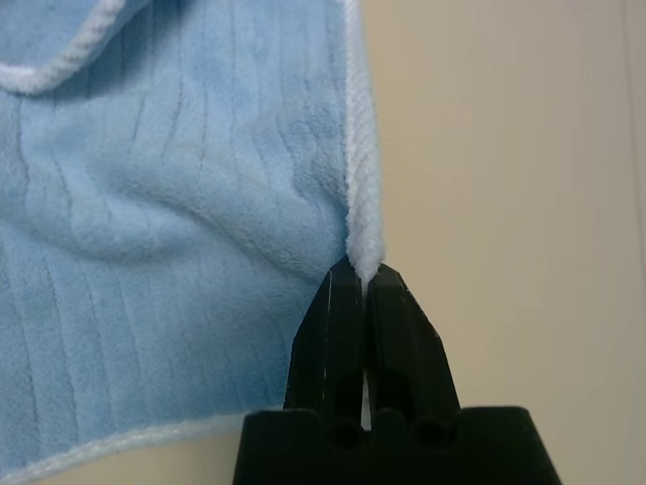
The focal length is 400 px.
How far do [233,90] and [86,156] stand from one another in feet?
0.21

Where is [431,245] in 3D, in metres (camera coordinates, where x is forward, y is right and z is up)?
(0.247, 0.070, -0.003)

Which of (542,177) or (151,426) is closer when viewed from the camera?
(151,426)

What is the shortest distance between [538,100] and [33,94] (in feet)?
1.04

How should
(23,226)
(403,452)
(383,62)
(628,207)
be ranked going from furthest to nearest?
(628,207) → (383,62) → (23,226) → (403,452)

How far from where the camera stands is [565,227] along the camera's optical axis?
0.31m

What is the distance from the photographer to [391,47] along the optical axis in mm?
239

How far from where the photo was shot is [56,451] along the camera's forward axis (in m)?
0.15

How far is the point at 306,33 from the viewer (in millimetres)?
174

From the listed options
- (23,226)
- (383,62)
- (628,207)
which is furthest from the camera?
(628,207)

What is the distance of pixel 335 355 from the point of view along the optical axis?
0.08m

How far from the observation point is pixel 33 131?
0.476 feet

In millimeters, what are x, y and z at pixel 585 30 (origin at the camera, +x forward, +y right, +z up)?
(327, 223, 175)

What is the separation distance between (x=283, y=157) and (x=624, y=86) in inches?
14.22

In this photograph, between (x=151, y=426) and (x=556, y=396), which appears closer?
(x=151, y=426)

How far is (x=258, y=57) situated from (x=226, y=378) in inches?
5.39

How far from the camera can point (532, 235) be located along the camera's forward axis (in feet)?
0.95

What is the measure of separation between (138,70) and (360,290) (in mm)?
130

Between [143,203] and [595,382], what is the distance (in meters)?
0.36

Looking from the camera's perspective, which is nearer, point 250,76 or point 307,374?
point 307,374

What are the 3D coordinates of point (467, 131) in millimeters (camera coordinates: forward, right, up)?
(264, 100, 73)

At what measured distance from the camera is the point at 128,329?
151mm

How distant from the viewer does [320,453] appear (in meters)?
0.06
